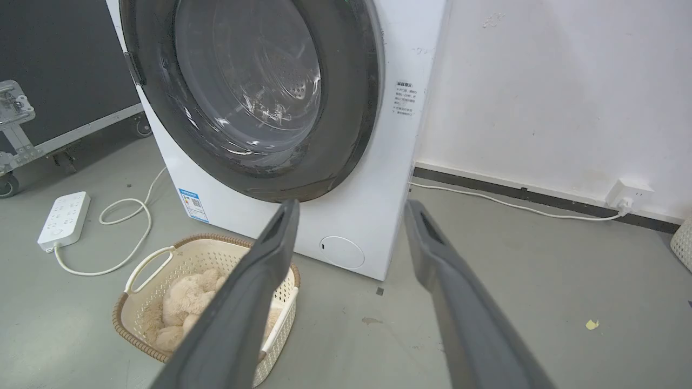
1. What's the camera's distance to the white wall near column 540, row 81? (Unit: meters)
Close to 0.751 m.
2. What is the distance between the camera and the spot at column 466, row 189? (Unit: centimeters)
Around 100.7 cm.
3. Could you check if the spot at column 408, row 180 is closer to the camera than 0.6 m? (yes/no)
Yes.
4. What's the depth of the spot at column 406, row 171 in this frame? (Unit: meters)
Looks like 0.448 m.
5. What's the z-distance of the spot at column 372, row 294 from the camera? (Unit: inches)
Approximately 25.9 in.
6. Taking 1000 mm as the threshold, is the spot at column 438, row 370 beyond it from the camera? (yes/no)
No.
